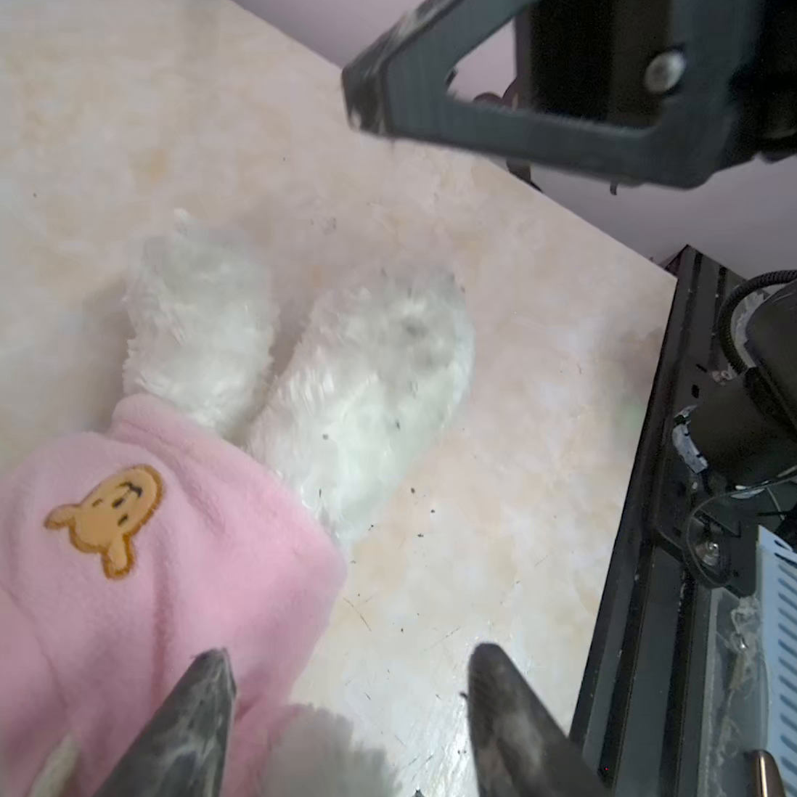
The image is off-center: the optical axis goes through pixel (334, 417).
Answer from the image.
**vector from the fingertips to the pink hoodie, camera axes (x right, y up, z backward), in m?**
(-0.062, 0.008, -0.056)

**Tell me the coordinates of the white paw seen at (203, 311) in the camera's frame of reference, where the axes are x right, y up, z backward, in m.**
(-0.061, 0.036, -0.212)

